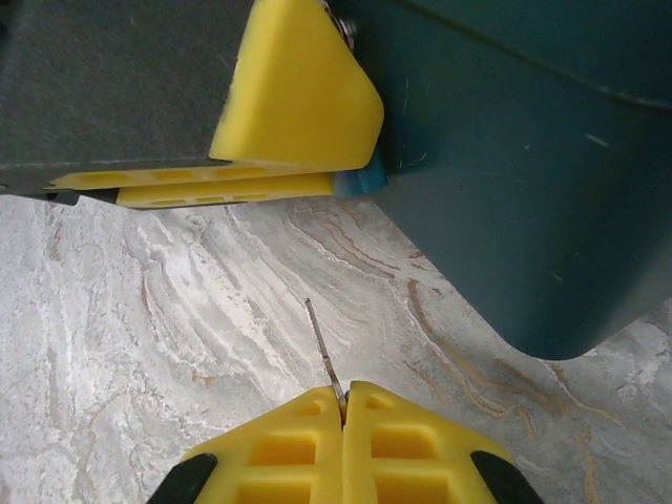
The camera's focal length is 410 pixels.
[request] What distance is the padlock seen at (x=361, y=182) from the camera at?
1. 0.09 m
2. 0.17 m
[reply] 1
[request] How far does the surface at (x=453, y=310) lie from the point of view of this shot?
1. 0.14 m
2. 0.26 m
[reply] 1
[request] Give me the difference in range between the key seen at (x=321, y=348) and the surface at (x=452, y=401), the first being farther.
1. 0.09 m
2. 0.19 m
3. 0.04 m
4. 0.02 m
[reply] 4
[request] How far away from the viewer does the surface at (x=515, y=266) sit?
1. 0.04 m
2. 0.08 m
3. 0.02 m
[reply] 2
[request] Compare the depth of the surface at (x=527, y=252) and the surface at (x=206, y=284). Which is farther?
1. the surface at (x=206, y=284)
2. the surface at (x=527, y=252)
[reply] 1
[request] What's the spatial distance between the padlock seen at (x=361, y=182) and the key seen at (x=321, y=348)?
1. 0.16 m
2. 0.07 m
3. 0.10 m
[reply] 2
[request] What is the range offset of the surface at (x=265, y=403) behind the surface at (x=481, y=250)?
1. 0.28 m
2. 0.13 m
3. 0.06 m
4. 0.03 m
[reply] 3
